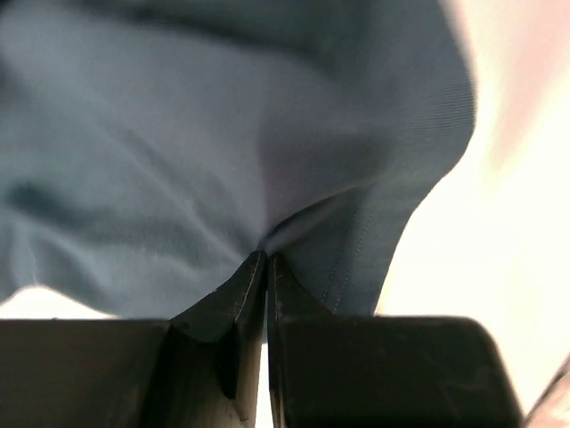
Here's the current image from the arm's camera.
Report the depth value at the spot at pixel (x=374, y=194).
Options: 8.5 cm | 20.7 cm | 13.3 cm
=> 13.3 cm
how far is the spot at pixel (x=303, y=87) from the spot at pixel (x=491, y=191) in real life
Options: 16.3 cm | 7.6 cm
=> 7.6 cm
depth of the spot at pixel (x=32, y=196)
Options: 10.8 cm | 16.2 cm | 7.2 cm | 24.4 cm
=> 16.2 cm
